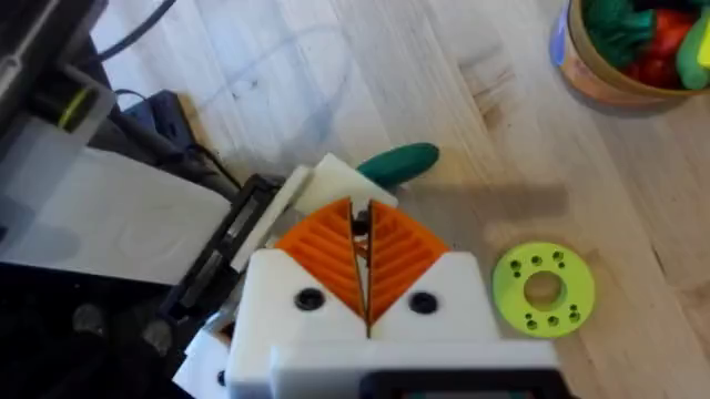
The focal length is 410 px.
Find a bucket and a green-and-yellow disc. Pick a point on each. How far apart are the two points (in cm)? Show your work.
Bucket: pixel (590, 73), depth ~ 31.7 cm
Green-and-yellow disc: pixel (550, 319), depth ~ 38.2 cm
Difference in the image plane ~ 21.3 cm
Depth difference = 38.2 - 31.7 = 6.5 cm
Distance = sqrt(difference in the image plane**2 + depth difference**2) = sqrt(21.3**2 + 6.5**2) = 22.3 cm
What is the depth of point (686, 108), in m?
0.370
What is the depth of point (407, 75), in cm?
41.1
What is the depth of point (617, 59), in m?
0.324
